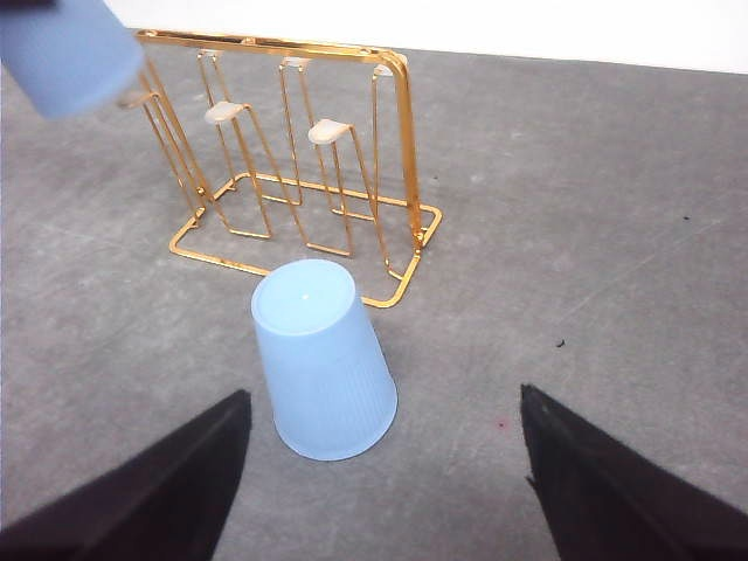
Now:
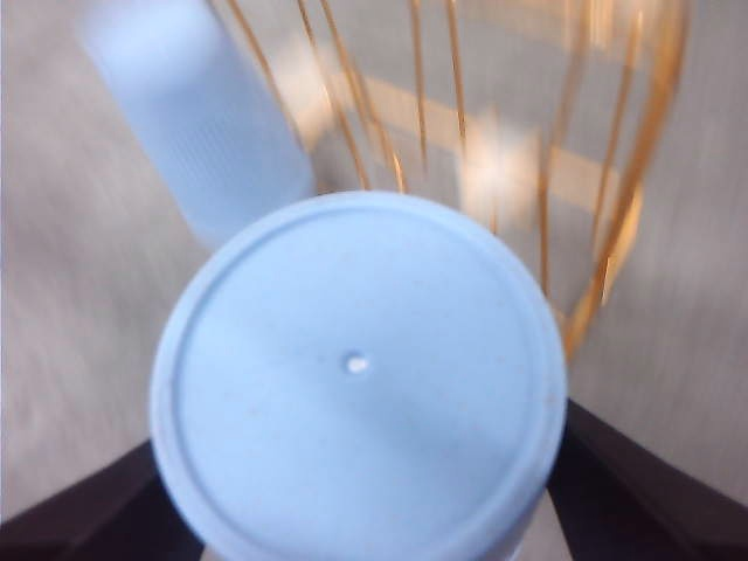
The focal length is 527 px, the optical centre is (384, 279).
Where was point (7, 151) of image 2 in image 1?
out of view
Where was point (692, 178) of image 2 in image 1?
[469, 188]
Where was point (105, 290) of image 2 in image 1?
[48, 310]
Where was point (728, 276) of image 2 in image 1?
[496, 231]
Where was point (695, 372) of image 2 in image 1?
[484, 281]
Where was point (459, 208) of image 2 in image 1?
[326, 222]
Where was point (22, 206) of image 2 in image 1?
out of view
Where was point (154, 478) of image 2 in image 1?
on the gripper
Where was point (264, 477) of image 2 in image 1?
moved
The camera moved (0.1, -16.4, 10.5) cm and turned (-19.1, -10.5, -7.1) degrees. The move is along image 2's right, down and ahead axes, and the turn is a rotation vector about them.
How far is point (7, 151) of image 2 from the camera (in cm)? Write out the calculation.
Match in image 1: out of view, so can't triangulate
Estimated depth ≈ 44.6 cm
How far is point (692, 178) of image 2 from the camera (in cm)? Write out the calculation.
Match in image 1: (469, 188)
Lens distortion: small
Without the rotation = (469, 188) rotated by (19.1, 10.5, 7.1) degrees = (616, -2)
Parallax in y = -2 - 178 = -180 px
Pixels from centre = -2 - 279 = -281 px
Depth = (focal length · move down - pixels from centre · move ahead) / parallax = (527 · (-16.4) - (-281) · 10.5) / (-180) = (-8642.8 - (-2950.5)) / (-180) = -5692.3 / (-180) = 31.6 cm
